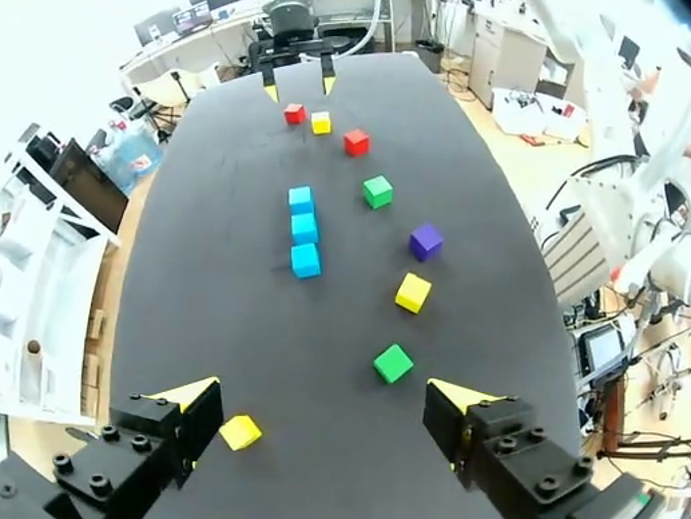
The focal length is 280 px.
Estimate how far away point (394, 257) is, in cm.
35.7
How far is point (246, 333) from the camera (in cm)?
34.6
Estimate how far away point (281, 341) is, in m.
0.336
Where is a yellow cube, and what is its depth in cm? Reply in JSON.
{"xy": [238, 431], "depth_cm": 26.9}
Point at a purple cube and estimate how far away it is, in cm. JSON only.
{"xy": [425, 240], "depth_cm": 32.6}
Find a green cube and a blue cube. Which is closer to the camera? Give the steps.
Green cube: pixel (393, 364), depth ≈ 27.8 cm
Blue cube: pixel (304, 254), depth ≈ 34.5 cm
Depths: 27.8 < 34.5
Closer: green cube
